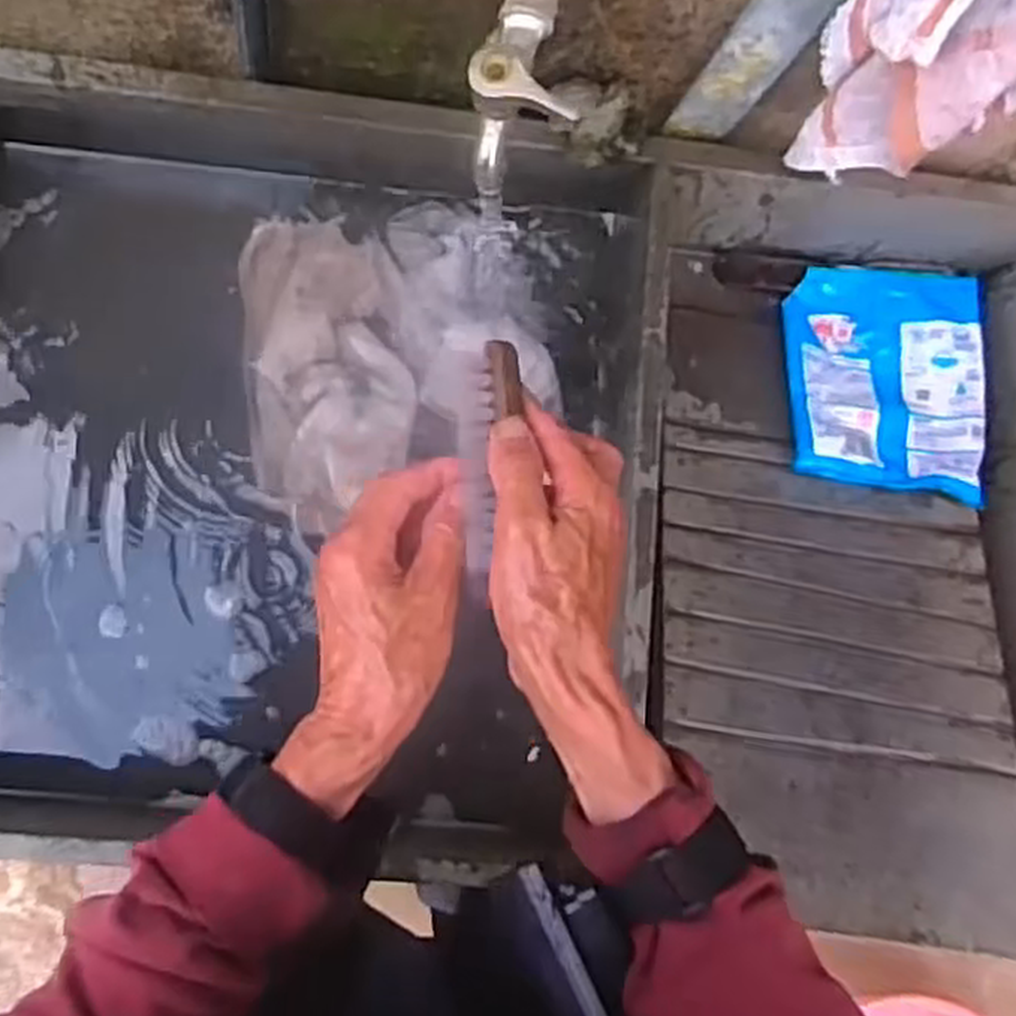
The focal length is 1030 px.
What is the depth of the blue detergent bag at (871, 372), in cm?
89.3
